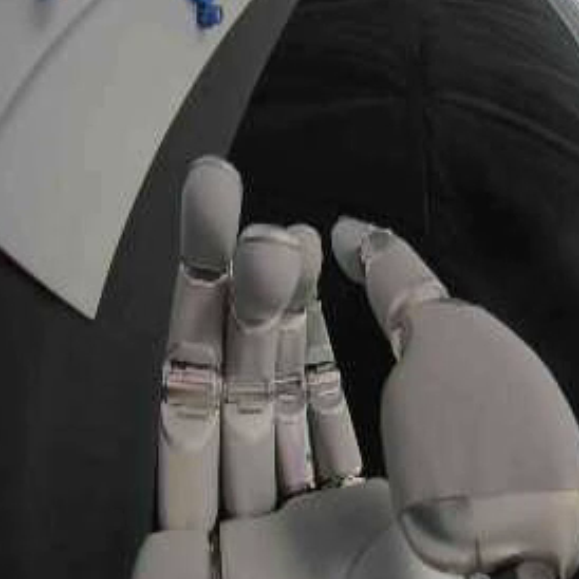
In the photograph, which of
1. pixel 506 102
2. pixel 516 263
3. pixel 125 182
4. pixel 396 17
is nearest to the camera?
pixel 125 182

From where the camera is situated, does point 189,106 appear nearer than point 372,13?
Yes

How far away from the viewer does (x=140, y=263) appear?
0.257 m

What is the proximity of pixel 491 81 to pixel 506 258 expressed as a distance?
0.677 m

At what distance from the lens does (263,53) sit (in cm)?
41.9

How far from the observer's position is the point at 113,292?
223mm

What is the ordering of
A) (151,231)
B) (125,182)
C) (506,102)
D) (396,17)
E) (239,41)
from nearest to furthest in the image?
(125,182) → (151,231) → (239,41) → (506,102) → (396,17)

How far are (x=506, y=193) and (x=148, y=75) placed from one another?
86.5 cm

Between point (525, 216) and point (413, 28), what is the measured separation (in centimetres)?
79.6

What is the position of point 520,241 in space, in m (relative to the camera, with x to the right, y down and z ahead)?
(0.612, -0.118, 0.599)

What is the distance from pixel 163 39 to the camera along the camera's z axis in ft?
0.663

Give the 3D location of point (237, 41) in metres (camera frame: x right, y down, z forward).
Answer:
(-0.082, -0.259, 0.334)

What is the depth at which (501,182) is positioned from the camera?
2.188 ft

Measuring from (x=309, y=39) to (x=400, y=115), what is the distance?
454mm

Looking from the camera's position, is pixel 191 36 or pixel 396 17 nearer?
pixel 191 36

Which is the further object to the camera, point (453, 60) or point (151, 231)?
point (453, 60)

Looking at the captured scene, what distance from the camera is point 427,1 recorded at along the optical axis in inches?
40.61

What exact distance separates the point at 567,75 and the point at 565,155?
66.0 centimetres

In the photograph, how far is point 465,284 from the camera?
0.587m

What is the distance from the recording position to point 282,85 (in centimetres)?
86.3

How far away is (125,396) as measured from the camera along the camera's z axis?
24.5 centimetres

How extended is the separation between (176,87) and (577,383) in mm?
895

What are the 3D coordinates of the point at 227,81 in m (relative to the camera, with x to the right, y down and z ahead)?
(-0.089, -0.211, 0.339)
